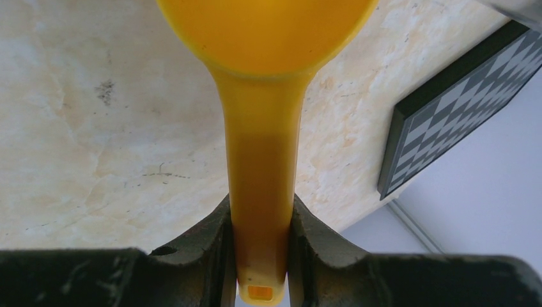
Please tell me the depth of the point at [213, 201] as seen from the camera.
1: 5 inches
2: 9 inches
2
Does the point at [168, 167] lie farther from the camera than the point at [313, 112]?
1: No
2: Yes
1
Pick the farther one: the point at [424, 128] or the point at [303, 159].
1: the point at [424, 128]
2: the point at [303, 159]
1
